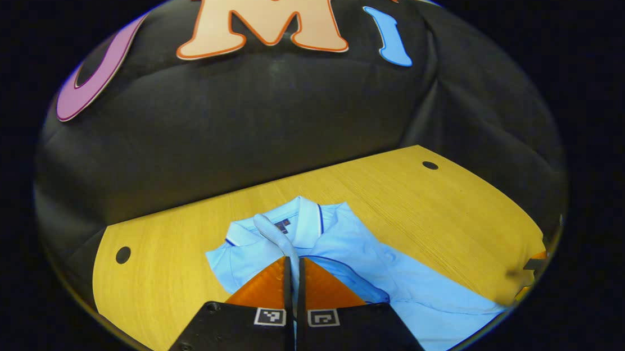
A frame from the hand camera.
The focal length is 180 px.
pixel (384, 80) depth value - 15.1 inches
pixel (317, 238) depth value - 9.1 inches
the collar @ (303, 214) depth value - 11.0 inches
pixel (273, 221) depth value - 10.8 inches
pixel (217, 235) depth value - 9.6 inches
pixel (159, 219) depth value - 10.3 inches
